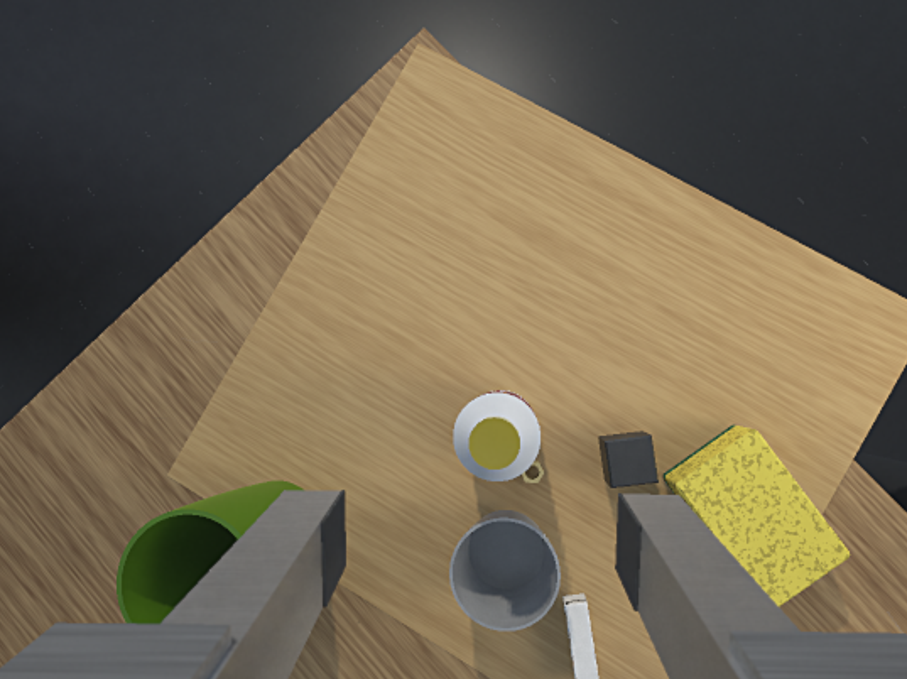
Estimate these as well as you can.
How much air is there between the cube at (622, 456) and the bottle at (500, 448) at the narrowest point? 1.9 inches
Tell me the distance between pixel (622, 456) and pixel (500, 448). 4.7 inches
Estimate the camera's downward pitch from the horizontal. 82°
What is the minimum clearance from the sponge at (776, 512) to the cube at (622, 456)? 0.4 inches
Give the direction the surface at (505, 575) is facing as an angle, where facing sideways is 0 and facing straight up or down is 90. 90°
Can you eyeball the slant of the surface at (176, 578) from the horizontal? 88°
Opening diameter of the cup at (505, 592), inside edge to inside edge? 2.8 inches
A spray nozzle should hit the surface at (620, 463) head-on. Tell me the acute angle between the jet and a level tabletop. 90°
